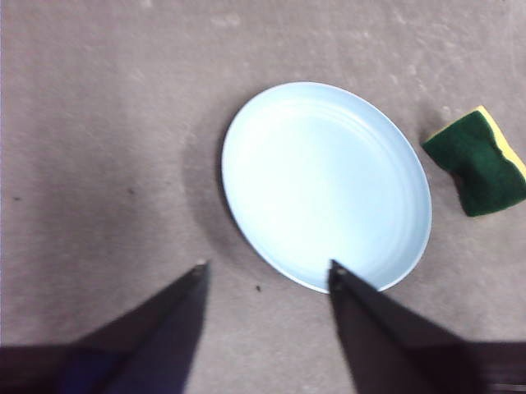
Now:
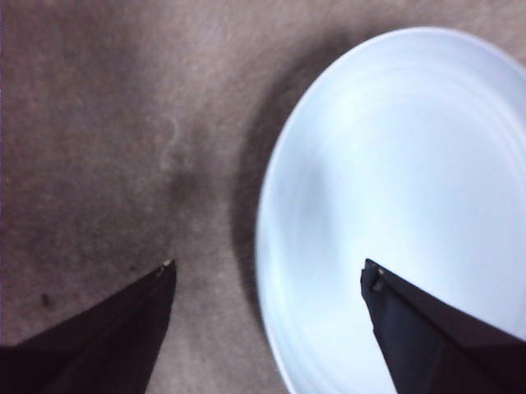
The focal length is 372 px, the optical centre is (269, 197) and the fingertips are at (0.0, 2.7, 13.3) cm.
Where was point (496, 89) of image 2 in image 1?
[357, 114]
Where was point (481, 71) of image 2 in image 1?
[347, 104]
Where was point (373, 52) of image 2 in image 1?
[281, 92]
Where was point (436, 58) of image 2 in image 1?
[319, 97]
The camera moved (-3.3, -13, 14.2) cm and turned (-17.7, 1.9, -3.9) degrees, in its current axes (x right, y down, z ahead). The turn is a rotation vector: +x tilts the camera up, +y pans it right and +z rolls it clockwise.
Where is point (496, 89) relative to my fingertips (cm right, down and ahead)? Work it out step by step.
In image 1: (357, 114)
Lens distortion: small
With the camera's turn undone = (357, 114) rotated by (17.7, -1.9, 3.9) degrees = (365, -12)
Disparity in x = 365 - 496 = -131 px
Pixels from centre = 365 - 269 = 96 px
Depth = (focal length * move right - pixels from centre * move ahead) / disparity = (372 * (-3.3) - 96 * 14.2) / (-131) = (-1227.6 - 1363.2) / (-131) = -2590.8 / (-131) = 19.8 cm
Right of the camera = (x - centre x) * depth / focal length = (496 - 269) * 19.8 / 372 = 12.1 cm
Down from the camera = (y - centre y) * depth / focal length = (89 - 197) * 19.8 / 372 = -5.7 cm
Offset = (right, down, depth) - fingertips = (12.1, -5.7, 19.8) - (0.0, 2.7, 13.3) = (12.1, -8.4, 6.5) cm
Between the fingers? no
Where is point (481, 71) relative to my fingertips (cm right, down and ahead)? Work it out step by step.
In image 1: (347, 104)
Lens distortion: small
With the camera's turn undone = (347, 104) rotated by (17.7, -1.9, 3.9) degrees = (355, -25)
Disparity in x = 355 - 481 = -126 px
Pixels from centre = 355 - 269 = 86 px
Depth = (focal length * move right - pixels from centre * move ahead) / disparity = (372 * (-3.3) - 86 * 14.2) / (-126) = (-1227.6 - 1221.2) / (-126) = -2448.8 / (-126) = 19.4 cm
Right of the camera ≈ 10.9 cm
Down from the camera ≈ -6.6 cm
Offset = (right, down, depth) - fingertips = (10.9, -6.6, 19.4) - (0.0, 2.7, 13.3) = (10.9, -9.3, 6.1) cm
Between the fingers? no
